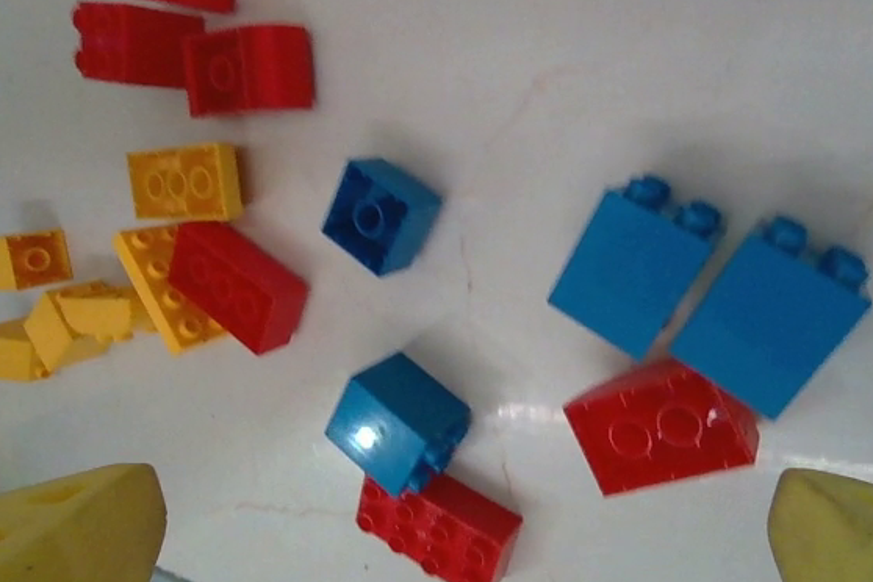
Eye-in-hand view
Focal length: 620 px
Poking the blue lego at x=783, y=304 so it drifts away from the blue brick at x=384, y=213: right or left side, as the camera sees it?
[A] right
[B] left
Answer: [B] left
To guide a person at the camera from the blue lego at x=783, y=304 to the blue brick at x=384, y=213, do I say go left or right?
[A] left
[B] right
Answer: [A] left
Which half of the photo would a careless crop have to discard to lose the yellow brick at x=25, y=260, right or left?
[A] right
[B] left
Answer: [B] left
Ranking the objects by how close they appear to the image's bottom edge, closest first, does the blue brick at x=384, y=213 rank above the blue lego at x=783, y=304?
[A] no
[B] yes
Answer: [A] no
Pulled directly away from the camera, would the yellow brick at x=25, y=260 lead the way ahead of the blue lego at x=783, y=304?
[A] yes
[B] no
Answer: [A] yes
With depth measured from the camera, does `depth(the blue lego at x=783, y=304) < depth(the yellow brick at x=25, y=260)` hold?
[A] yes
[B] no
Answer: [A] yes
